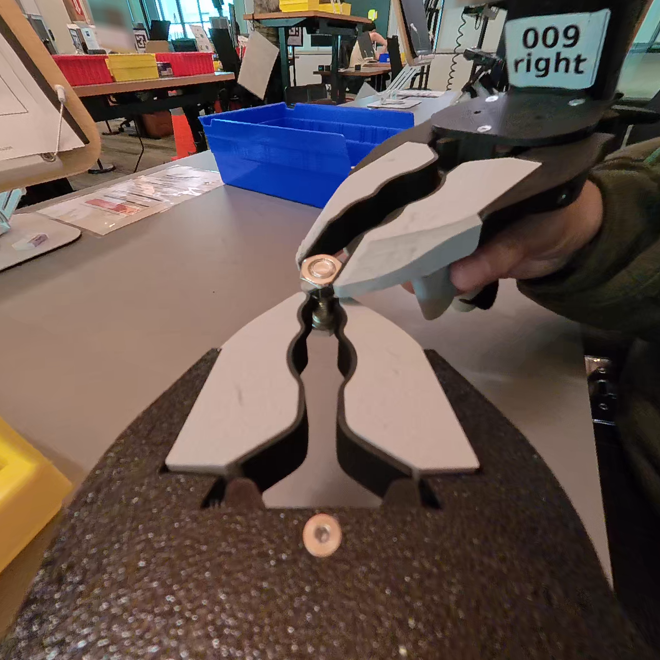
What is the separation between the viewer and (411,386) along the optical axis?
0.082 metres

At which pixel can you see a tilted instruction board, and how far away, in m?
(4, 86), 0.289 m

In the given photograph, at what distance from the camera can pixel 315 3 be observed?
255.3cm

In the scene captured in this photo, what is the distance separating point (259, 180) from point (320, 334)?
14.18 inches

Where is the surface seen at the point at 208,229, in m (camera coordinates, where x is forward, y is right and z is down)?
(0.418, -0.168, -0.139)

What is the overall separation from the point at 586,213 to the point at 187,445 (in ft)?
0.683

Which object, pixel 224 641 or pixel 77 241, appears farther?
pixel 77 241

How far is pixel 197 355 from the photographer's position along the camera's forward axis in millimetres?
246

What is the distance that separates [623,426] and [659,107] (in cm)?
129.0

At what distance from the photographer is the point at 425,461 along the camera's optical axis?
65mm

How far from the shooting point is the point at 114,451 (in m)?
0.065

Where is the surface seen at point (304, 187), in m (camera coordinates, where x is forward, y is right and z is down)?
(0.456, -0.040, -0.214)

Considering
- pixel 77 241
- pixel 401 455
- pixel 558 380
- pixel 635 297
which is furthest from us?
pixel 77 241

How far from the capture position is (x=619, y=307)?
212 millimetres

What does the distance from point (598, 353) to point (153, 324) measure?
0.415 meters

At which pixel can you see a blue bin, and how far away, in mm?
(287,154), 432 mm

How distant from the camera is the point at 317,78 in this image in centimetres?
428.5

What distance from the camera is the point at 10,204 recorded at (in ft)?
1.209

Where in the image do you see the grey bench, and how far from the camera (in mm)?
(123, 313), 285 mm

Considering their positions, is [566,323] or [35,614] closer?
[35,614]
